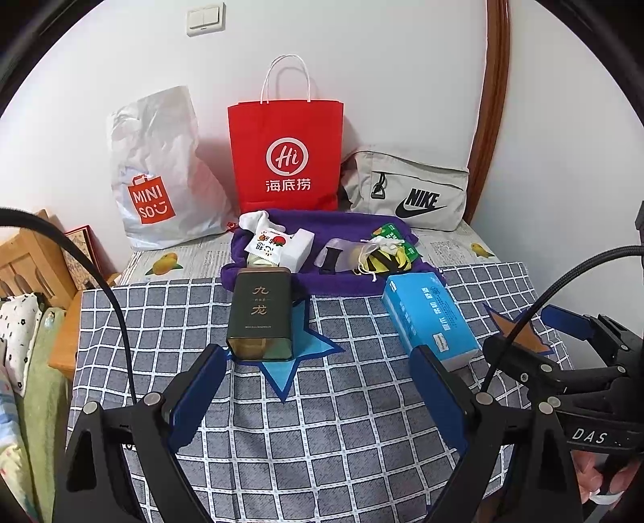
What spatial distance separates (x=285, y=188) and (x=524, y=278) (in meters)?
0.61

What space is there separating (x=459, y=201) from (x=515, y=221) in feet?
0.76

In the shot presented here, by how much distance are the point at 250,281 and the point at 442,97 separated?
0.71 meters

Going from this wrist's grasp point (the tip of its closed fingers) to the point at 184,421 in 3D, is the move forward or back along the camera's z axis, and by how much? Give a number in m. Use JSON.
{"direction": "back", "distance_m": 0.062}

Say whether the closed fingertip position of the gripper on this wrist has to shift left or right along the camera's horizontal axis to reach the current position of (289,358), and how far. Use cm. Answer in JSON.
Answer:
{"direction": "left", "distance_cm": 3.8}

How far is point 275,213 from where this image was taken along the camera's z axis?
523 mm

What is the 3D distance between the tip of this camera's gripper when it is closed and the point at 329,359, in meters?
0.20

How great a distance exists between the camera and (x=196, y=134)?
368mm

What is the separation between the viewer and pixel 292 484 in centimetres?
19.8

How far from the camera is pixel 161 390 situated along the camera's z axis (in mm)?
261

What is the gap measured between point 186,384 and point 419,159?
2.048 ft

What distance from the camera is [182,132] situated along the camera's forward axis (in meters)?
0.33

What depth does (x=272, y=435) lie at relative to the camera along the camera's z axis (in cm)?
24.3

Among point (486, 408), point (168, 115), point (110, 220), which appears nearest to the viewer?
point (486, 408)

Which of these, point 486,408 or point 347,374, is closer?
point 486,408

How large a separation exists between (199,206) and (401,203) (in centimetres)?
44.0

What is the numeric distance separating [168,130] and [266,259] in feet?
0.97

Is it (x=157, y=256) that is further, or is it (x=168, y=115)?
(x=157, y=256)

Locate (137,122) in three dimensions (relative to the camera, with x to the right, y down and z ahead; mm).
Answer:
(-293, -256, 259)

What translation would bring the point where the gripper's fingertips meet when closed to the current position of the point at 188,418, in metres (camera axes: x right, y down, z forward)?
(-0.047, 0.017, -0.059)

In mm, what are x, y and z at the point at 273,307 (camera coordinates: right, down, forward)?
(-56, 35, 304)

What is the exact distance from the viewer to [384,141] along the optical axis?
23.00 inches

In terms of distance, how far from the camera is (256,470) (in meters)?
0.20

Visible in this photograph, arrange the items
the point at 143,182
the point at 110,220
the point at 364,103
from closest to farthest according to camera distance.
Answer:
the point at 143,182 < the point at 364,103 < the point at 110,220

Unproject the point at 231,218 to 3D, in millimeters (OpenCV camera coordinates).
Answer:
(-201, -143, 540)

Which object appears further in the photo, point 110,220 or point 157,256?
point 110,220

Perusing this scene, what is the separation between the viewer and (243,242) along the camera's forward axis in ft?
1.44
